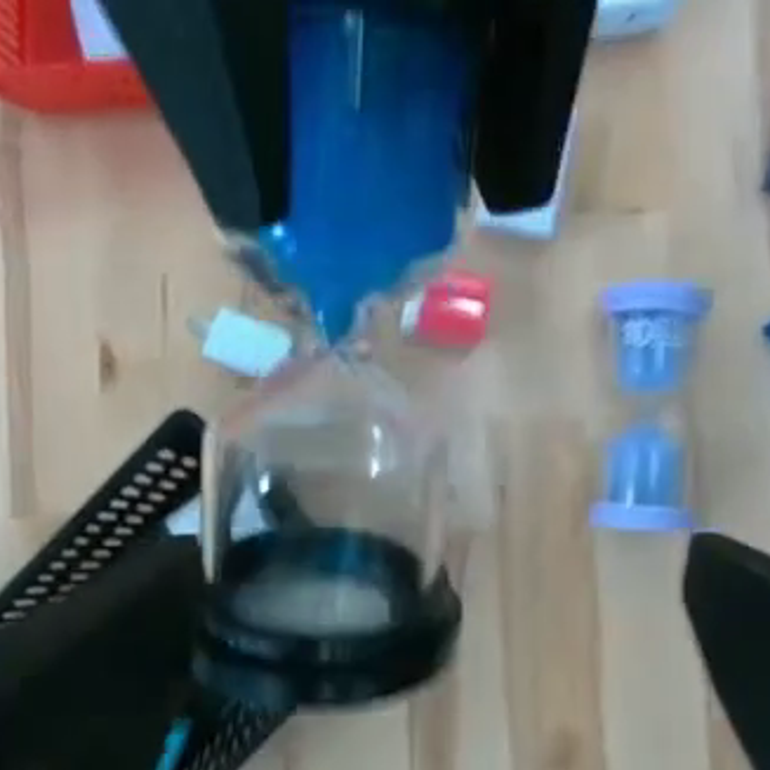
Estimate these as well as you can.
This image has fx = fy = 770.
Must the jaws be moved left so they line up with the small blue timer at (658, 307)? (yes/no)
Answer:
No.
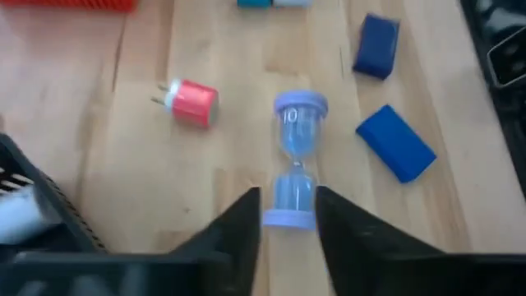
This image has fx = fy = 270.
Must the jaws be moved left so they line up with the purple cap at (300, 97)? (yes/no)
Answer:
No.
